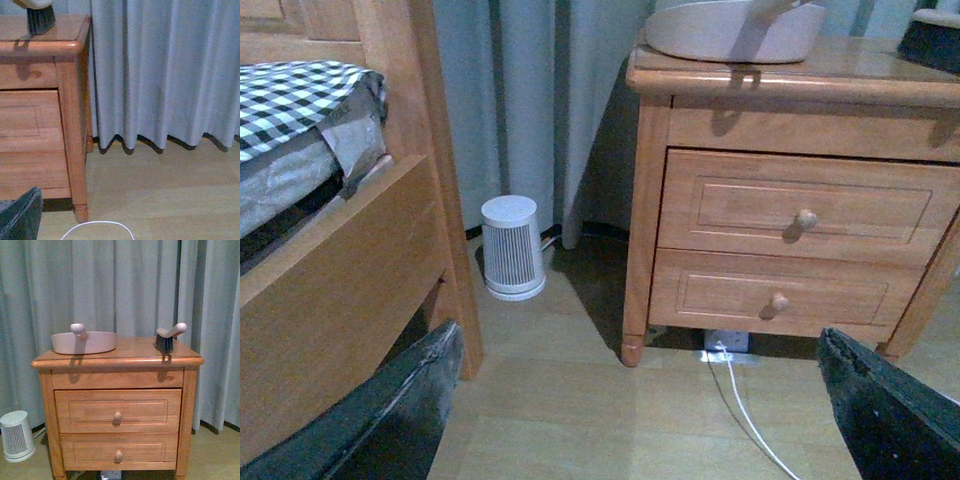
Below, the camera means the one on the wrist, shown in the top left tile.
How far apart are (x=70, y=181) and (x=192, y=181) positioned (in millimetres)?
475

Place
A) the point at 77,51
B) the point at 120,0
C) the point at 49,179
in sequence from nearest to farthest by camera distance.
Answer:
the point at 77,51 < the point at 49,179 < the point at 120,0

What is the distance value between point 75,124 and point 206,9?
0.516m

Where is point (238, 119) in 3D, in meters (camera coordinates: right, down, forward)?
(0.434, -0.001, 0.978)

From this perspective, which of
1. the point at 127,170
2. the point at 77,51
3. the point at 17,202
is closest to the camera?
the point at 17,202

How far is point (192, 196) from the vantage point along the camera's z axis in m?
0.869

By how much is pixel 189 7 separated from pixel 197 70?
0.187 m

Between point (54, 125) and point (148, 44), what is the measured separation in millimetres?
420

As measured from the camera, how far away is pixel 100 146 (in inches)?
39.40

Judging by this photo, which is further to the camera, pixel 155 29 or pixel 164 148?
pixel 164 148

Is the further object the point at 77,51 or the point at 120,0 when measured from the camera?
the point at 120,0

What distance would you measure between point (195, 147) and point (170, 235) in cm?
46.7

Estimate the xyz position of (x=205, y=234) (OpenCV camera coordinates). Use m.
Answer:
(0.239, 0.319, 0.729)

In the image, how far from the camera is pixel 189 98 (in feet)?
3.003

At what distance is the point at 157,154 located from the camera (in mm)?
1074

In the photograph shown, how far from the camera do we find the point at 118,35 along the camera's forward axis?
83.3 centimetres

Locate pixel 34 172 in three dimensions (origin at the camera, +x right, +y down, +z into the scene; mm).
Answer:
(-200, 122, 633)

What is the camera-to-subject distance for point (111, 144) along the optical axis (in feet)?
3.725

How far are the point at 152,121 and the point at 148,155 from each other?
17.7 cm

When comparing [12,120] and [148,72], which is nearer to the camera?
[12,120]

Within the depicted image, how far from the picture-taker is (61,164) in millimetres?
630

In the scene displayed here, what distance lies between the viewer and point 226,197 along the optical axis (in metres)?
0.862

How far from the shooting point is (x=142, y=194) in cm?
87.7
